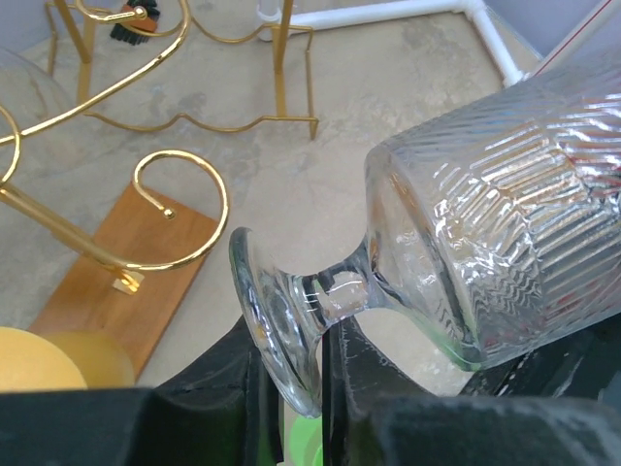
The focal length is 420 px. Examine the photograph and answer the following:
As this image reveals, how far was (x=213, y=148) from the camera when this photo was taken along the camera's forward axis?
21.98 inches

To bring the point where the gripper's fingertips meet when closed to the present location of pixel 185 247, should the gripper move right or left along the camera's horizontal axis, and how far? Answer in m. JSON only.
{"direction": "left", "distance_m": 0.144}

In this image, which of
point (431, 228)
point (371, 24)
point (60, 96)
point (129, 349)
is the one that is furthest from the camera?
point (371, 24)

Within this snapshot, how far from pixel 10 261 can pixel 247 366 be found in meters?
0.506

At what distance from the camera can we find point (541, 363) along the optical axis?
1.784 ft

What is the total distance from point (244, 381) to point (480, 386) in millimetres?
533

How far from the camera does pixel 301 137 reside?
586 mm

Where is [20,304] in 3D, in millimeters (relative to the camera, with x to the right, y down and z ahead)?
(-314, 77, 464)

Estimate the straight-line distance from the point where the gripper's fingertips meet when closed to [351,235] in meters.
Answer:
0.412

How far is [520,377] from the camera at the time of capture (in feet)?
1.752

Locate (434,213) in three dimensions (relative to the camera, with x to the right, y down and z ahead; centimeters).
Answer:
(2.7, -0.4, 8.9)

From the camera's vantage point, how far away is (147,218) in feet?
1.624

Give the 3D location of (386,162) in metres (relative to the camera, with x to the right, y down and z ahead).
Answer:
(0.018, -0.017, 0.099)

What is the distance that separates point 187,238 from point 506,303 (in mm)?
447

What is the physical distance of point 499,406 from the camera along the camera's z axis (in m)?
0.031

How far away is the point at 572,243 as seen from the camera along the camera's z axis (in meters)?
0.087

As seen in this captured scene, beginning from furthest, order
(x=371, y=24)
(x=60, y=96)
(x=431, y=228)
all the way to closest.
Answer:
1. (x=371, y=24)
2. (x=60, y=96)
3. (x=431, y=228)

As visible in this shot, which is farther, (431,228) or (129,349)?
(129,349)

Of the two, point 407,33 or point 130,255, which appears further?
point 407,33

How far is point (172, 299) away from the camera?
1.554 ft

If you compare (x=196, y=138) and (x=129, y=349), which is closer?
(x=129, y=349)

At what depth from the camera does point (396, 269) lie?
100 mm

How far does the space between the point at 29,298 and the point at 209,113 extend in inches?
12.11

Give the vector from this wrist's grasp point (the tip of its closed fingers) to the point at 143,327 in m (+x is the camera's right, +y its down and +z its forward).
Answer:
(-0.180, 0.077, 0.311)

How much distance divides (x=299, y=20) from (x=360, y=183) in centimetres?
26.3

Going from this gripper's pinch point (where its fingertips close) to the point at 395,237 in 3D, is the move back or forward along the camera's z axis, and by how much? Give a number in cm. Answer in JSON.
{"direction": "back", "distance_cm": 5.0}

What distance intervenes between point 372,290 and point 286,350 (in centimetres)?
3.3
